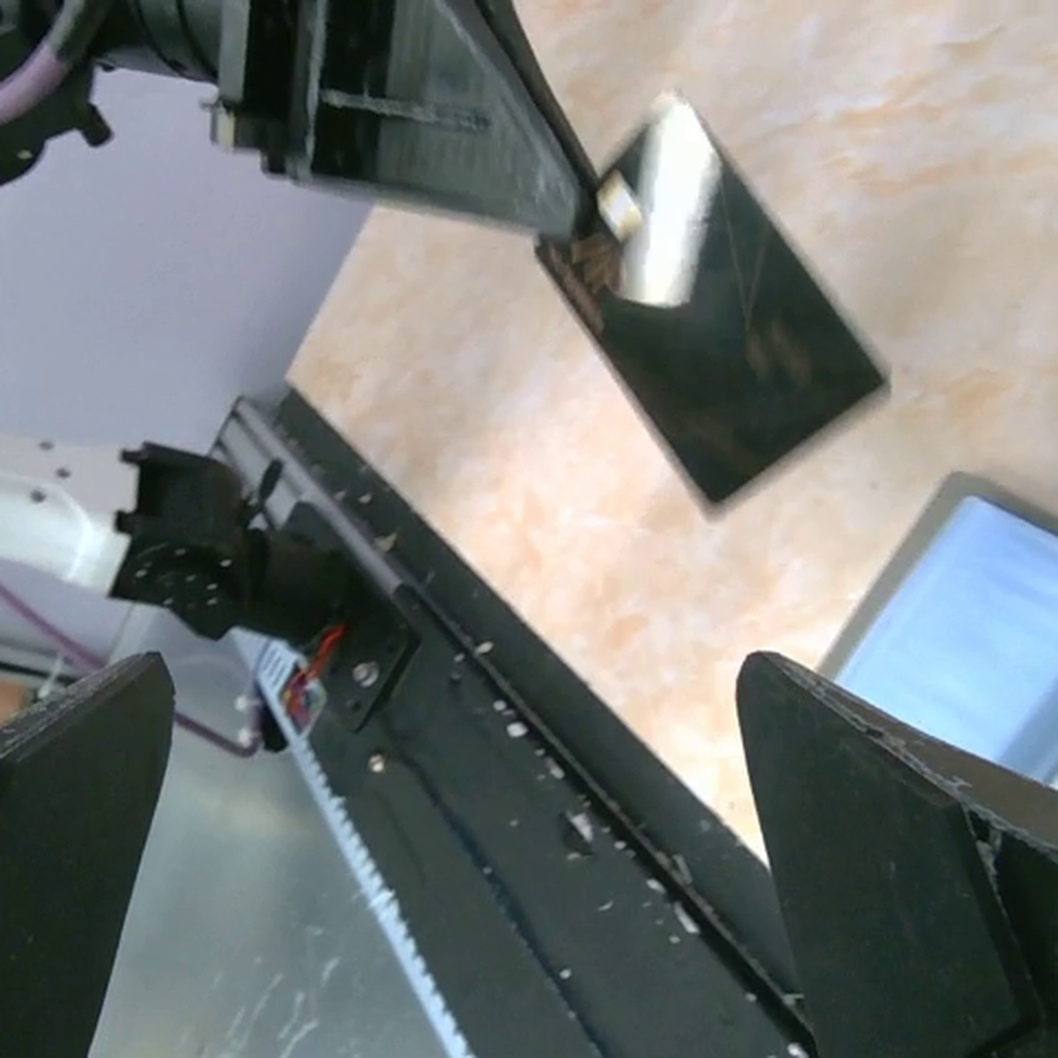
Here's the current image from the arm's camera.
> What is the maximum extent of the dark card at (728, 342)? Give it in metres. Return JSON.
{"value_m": 0.080}
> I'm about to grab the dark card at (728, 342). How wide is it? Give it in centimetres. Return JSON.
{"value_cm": 4.8}
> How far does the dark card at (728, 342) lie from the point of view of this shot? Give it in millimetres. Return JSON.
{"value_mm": 217}
